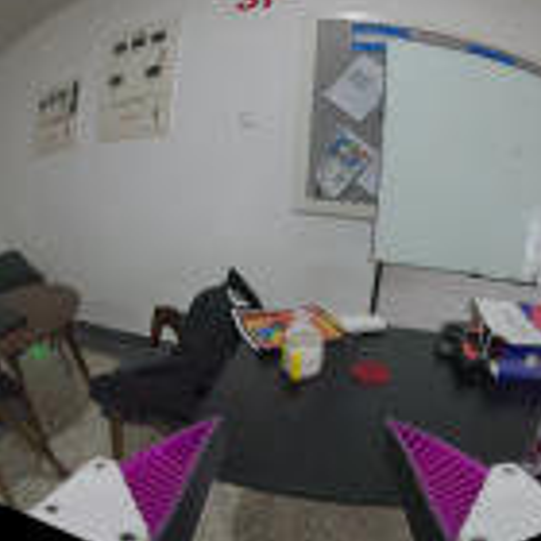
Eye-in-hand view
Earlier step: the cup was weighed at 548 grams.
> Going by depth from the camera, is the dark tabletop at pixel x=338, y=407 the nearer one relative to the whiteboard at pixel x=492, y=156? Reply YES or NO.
YES.
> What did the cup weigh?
548 grams
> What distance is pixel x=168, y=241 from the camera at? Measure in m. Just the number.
1.89
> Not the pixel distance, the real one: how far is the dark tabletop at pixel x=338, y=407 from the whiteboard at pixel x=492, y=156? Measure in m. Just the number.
1.05
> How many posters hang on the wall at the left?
Two posters
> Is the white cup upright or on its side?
The white cup is upright.
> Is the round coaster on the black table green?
No, it's red.
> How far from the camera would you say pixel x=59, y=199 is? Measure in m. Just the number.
2.01
